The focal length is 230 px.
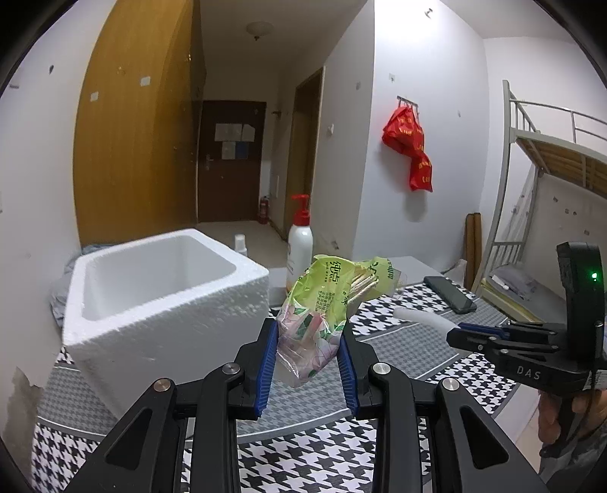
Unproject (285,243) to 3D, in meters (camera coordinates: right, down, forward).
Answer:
(-0.263, -0.258, 3.010)

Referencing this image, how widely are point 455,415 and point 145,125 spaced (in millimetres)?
1491

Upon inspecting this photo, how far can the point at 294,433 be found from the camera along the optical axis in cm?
20.3

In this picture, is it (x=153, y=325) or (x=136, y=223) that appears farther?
(x=136, y=223)

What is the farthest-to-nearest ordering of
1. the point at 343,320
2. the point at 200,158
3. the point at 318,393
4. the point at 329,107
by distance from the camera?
the point at 200,158
the point at 329,107
the point at 318,393
the point at 343,320

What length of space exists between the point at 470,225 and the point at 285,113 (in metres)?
2.715

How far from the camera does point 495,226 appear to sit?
42.79 inches

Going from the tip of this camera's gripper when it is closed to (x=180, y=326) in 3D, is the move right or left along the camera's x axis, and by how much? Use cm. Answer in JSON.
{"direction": "left", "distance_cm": 8.6}

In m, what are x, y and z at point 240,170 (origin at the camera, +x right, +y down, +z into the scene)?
(-1.061, -1.535, 3.513)

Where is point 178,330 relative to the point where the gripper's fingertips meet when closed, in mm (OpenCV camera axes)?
(-88, 12, 11)

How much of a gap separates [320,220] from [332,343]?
196.5 centimetres

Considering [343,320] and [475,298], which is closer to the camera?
[343,320]

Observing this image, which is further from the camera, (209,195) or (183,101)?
(209,195)

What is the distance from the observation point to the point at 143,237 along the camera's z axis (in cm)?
115.0

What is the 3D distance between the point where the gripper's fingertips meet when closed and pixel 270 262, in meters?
2.316

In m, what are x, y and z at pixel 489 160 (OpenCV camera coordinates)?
(1.943, -1.094, 1.712)

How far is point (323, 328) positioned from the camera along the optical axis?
0.110 meters

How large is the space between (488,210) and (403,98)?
150.8 cm

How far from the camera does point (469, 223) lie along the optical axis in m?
1.925

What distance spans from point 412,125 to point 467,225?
1.309 m

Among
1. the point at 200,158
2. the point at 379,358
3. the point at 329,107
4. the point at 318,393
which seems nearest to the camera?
the point at 318,393

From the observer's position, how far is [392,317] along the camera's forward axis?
1.369 ft

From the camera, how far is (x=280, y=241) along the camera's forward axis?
120.53 inches

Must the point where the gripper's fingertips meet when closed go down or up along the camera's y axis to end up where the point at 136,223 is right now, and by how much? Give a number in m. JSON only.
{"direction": "up", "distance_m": 0.269}

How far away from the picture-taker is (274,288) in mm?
485

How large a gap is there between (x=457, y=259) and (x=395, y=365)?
2323mm

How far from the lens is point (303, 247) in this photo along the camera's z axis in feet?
1.278
